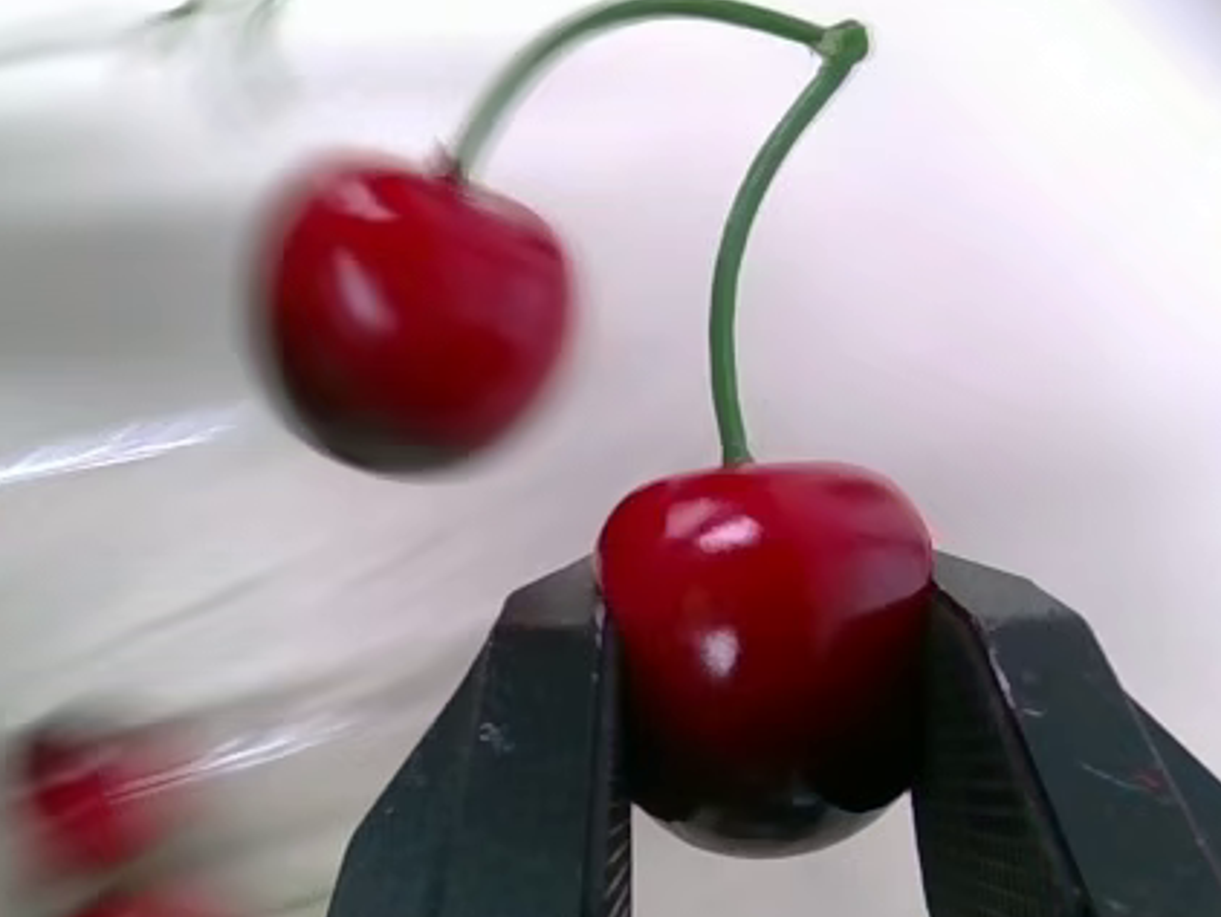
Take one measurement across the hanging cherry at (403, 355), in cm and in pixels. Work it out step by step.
Actual size ~ 2.8 cm
Edges: (381, 469), (440, 174)
Apparent size = sqrt((440 - 381)**2 + (469 - 174)**2) = 301 px
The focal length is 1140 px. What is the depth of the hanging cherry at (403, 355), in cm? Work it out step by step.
Depth = focal length * actual size / apparent size = 1140 * 2.8 / 301 = 10.6 cm
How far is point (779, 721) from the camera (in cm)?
7.9
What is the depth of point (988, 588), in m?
0.082
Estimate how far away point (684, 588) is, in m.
0.080
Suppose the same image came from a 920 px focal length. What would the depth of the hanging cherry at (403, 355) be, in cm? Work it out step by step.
Depth = focal length * actual size / apparent size = 920 * 2.8 / 301 = 8.6 cm
